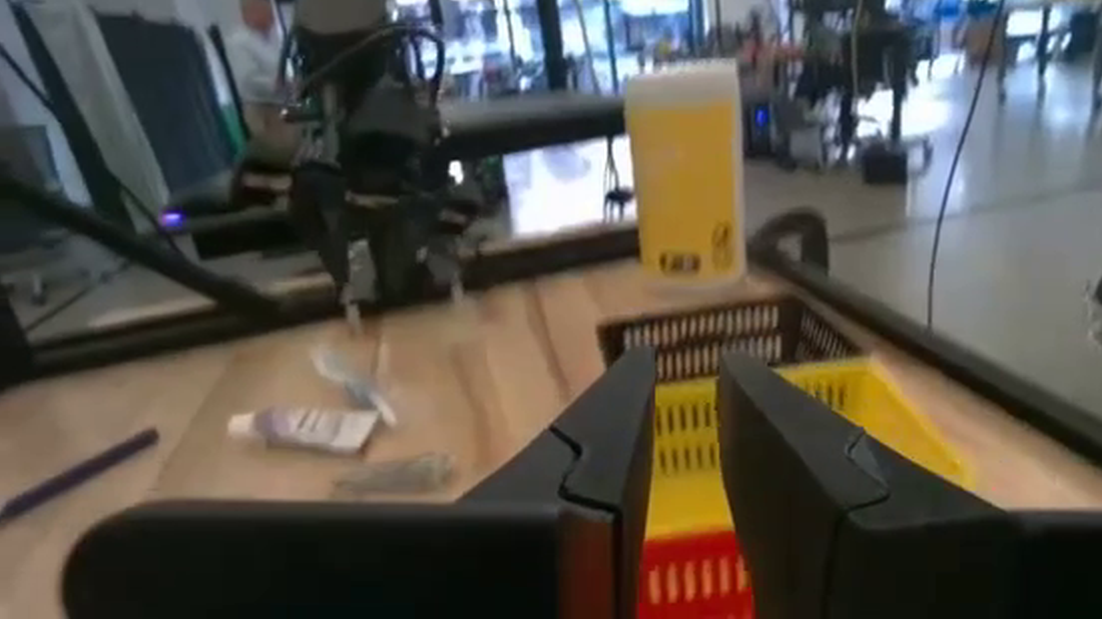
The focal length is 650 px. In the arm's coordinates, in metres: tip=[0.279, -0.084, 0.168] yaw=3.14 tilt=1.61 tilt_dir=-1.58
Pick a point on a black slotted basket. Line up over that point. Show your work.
Black slotted basket: at (770, 329)
Going straight down, the gripper lands: below the image
Error right in the image ≈ 0.073 m
Error up in the image ≈ 0.349 m
Image right, in the arm's axes = (cos(yaw), sin(yaw)) = (cos(3.14), sin(3.14)) = (-1.000, 0.002)
Image up, in the arm's axes = (-sin(yaw), cos(yaw)) = (-0.002, -1.000)
Move = error right × image right + error up × image up = 0.073 × (-1.000, 0.002) + 0.349 × (-0.002, -1.000) = (-0.074, -0.349) m
New position = tip + move = (0.279, -0.084) + (-0.074, -0.349) = (0.205, -0.433) m
Length of the move = √((-0.074)² + (-0.349)²) = 0.357 m
Already lined up (within 0.02 m)? 0.357 ≥ 0.02, so no
